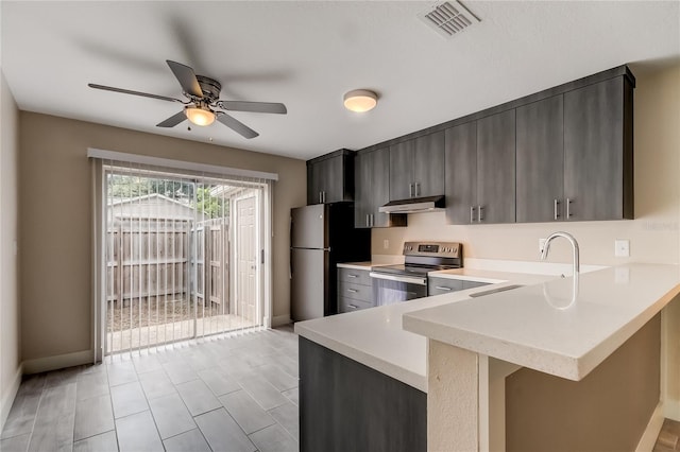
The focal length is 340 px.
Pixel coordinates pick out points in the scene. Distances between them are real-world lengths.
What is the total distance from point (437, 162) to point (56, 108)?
3599 mm

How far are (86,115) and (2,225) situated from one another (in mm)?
1308

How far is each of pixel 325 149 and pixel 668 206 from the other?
10.9ft

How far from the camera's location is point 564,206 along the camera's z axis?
8.36 feet

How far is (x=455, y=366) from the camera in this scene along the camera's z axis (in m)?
0.72

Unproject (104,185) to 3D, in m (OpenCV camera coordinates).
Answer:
(-2.42, -0.42, 3.44)

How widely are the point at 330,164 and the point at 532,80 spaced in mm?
2629

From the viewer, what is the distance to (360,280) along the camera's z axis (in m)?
3.97

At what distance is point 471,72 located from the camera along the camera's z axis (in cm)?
234

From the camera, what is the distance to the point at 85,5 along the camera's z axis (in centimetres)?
168

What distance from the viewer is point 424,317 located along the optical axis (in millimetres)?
777

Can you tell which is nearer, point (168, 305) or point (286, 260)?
point (168, 305)

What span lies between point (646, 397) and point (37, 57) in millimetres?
4322

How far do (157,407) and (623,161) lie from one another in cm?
369

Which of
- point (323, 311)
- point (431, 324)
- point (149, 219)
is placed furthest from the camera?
point (323, 311)

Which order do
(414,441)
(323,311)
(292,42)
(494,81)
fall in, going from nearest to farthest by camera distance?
(414,441), (292,42), (494,81), (323,311)

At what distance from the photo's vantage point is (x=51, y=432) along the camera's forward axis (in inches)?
84.7

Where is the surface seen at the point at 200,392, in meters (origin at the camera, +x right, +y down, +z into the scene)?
(-1.11, 1.33, 2.67)

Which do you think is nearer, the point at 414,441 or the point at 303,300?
the point at 414,441

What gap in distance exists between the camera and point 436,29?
184 centimetres

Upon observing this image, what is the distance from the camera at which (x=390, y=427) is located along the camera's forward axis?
3.25ft

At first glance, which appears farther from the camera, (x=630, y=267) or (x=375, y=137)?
(x=375, y=137)

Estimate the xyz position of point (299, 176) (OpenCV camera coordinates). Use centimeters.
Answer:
(-60, -73, 495)
